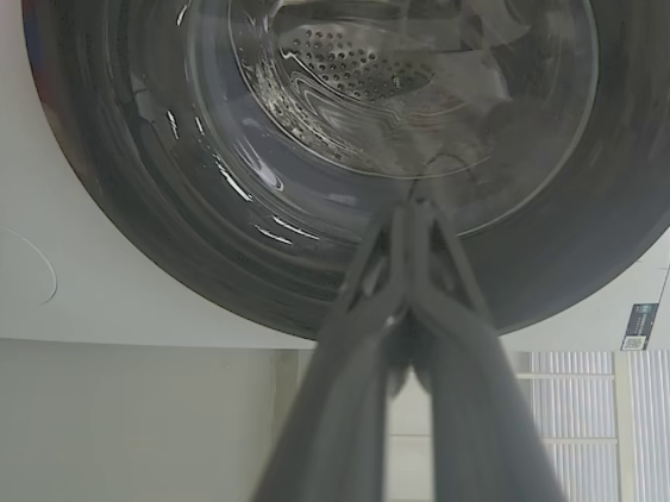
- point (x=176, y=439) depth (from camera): 119.6 cm.
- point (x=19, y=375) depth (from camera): 79.4 cm.
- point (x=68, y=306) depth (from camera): 64.8 cm.
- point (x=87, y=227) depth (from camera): 57.2 cm.
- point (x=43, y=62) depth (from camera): 42.4 cm.
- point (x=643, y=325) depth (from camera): 54.4 cm.
